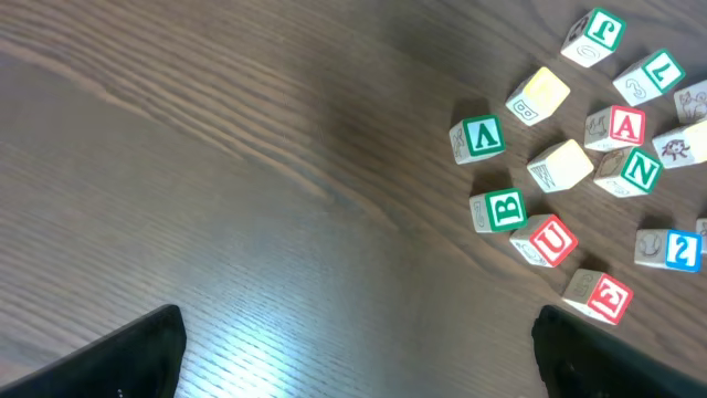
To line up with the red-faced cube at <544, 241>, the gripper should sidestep right.
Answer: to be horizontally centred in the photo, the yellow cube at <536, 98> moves left.
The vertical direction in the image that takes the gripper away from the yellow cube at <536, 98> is down.
